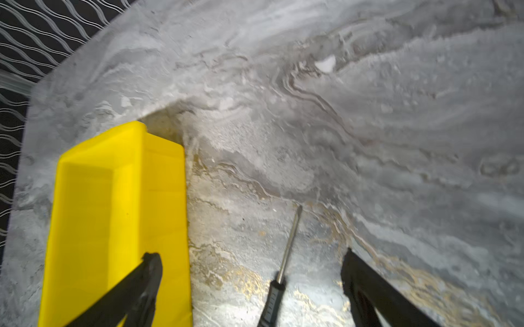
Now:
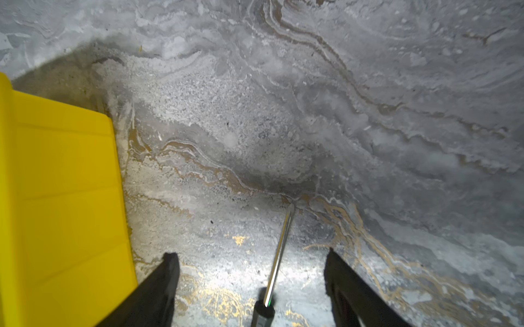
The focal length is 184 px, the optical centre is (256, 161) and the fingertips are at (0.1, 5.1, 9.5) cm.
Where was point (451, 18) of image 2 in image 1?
[408, 82]
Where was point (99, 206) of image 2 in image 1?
[173, 202]
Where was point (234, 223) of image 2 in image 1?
[258, 221]
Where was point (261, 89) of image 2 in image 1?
[280, 129]
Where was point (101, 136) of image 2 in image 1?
[177, 158]
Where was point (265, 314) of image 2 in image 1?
[278, 287]
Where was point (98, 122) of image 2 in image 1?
[177, 149]
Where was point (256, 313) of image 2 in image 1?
[271, 286]
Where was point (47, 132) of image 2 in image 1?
[154, 154]
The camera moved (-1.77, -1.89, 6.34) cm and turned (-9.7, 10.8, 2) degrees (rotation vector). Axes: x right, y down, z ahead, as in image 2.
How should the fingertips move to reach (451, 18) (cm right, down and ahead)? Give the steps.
Same point in image 1: (408, 82)
Lens distortion: small
Without the rotation = (408, 82) rotated by (9.7, -10.8, -2) degrees = (364, 50)
Shift in x = 364 - 451 = -87 px
Pixels from centre = 364 - 256 = 108 px
Depth = (focal length × move right - pixels from centre × move ahead) / shift = (184 × (-1.77) - 108 × 6.34) / (-87) = (-325.68 - 684.72) / (-87) = -1010.4 / (-87) = 11.6 cm
Right of the camera ≈ 12.4 cm
Down from the camera ≈ -8.5 cm
From the fingertips = (right, down, depth) - fingertips = (12.4, -8.5, 11.6) - (0.1, 5.1, 9.5) = (12.3, -13.6, 2.1) cm
Between the fingers? no
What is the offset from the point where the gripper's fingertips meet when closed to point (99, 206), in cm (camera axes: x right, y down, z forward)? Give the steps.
Same point in image 1: (173, 202)
Lens distortion: small
Without the rotation = (173, 202) rotated by (9.7, -10.8, -2) degrees = (131, 177)
Shift in x = 131 - 99 = 32 px
Pixels from centre = 131 - 256 = -125 px
Depth = (focal length × move right - pixels from centre × move ahead) / shift = (184 × (-1.77) - (-125) × 6.34) / 32 = (-325.68 - (-792.5)) / 32 = 466.82 / 32 = 14.6 cm
Right of the camera ≈ -12.5 cm
Down from the camera ≈ 3.3 cm
From the fingertips = (right, down, depth) - fingertips = (-12.5, 3.3, 14.6) - (0.1, 5.1, 9.5) = (-12.6, -1.8, 5.1) cm
Between the fingers? no
